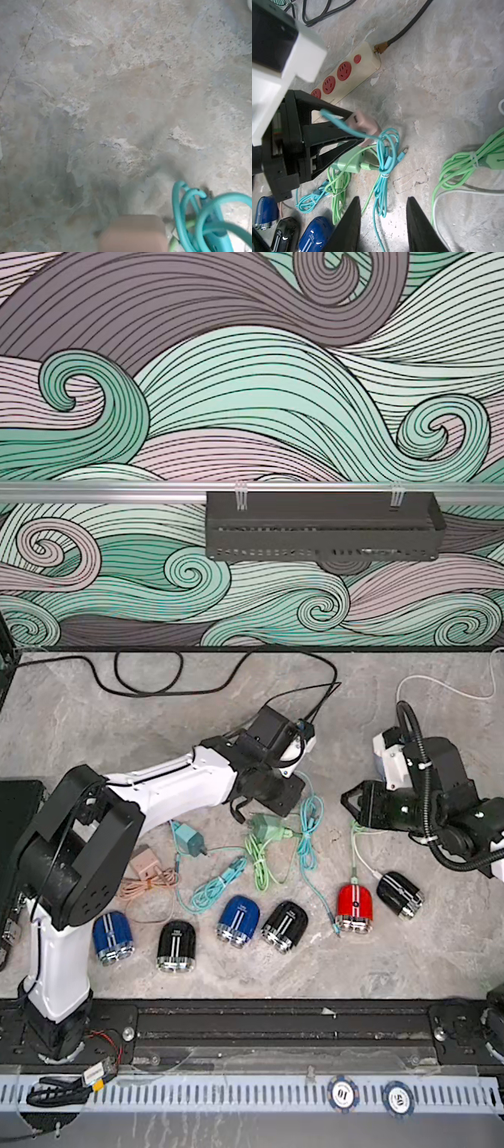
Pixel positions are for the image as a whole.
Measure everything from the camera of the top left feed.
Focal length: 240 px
Does the pink adapter at pixel <131, 242> appear closer to the camera than the point at <135, 81> in this picture? Write 1 for yes and 0 for no. Answer: 1
Distance of the point at <145, 91> from the lens, in inches? No need to be exact. Don't use digits. Answer: six inches
Along the viewing direction, how far away is the point at <108, 207>, in inches? No need to be exact. Don't use digits. Answer: six inches
Camera distance of the point at <148, 63>, in inches? No need to be exact. Don't use digits. Answer: six inches
depth from camera for the point at <194, 58>
Give it in inches. No need to be exact. Don't use digits. Answer: six inches
Can you tell how far the point at <80, 88> is from the camera, in inches? No need to be exact. Don't use digits. Answer: six inches
